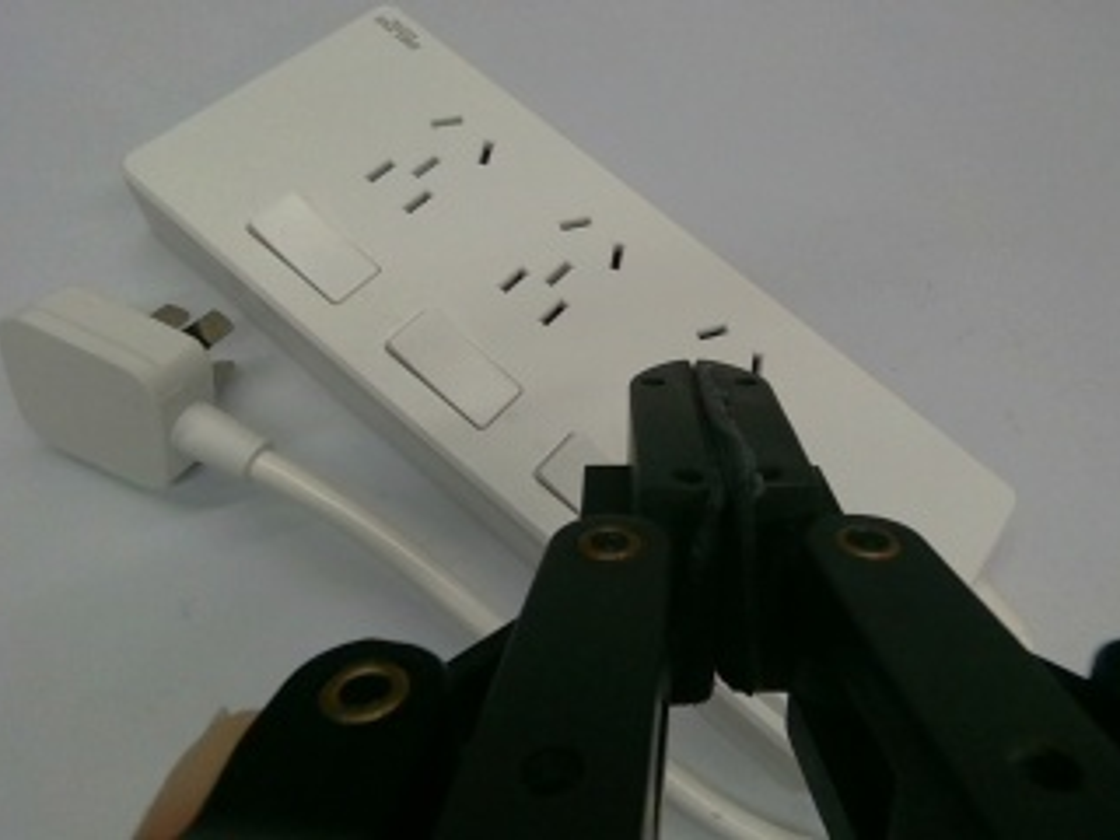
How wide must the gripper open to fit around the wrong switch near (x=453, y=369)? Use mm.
Around 13 millimetres
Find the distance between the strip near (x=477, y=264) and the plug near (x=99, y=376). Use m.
Around 0.08 metres
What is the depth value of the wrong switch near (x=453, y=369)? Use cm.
Around 17 centimetres
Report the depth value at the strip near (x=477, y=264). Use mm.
Around 180 millimetres
